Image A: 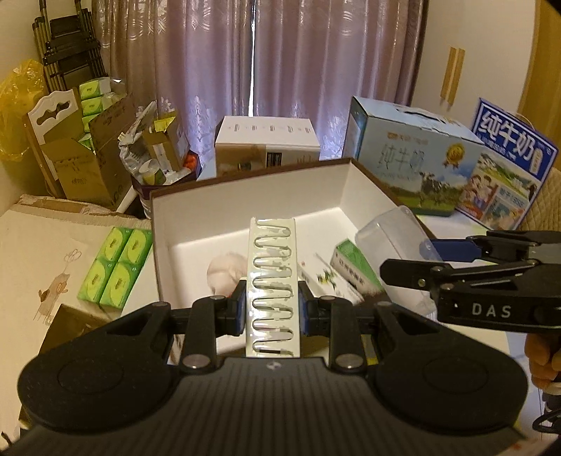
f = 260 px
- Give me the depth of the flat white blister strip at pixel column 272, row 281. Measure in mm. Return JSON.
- {"result_mm": 134}
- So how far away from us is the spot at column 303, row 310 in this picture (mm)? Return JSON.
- {"result_mm": 116}
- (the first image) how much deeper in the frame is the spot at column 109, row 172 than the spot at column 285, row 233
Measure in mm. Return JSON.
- {"result_mm": 739}
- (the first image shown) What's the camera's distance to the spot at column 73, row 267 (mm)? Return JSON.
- {"result_mm": 669}
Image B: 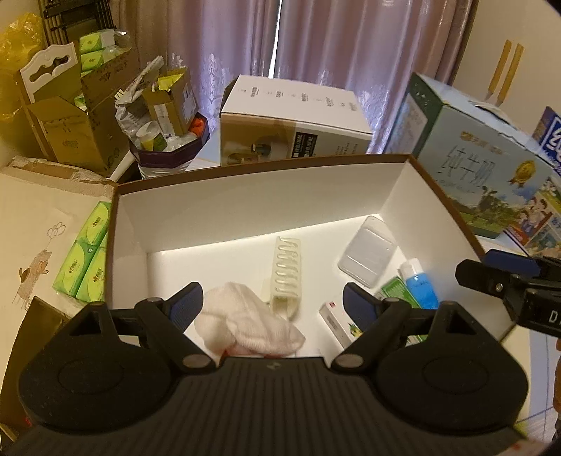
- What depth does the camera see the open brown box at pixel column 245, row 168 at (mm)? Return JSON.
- {"result_mm": 243}
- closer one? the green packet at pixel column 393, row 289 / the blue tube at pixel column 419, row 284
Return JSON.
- {"result": "green packet"}
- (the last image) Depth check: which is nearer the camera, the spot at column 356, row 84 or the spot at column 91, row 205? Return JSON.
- {"result": "spot at column 91, row 205"}
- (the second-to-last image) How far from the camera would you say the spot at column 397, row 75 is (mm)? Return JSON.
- {"result_mm": 1043}
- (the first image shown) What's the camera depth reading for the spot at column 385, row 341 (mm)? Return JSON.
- {"result_mm": 74}
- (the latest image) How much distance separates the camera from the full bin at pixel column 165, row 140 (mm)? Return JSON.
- {"result_mm": 793}
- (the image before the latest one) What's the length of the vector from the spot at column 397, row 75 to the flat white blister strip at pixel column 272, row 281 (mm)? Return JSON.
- {"result_mm": 1336}
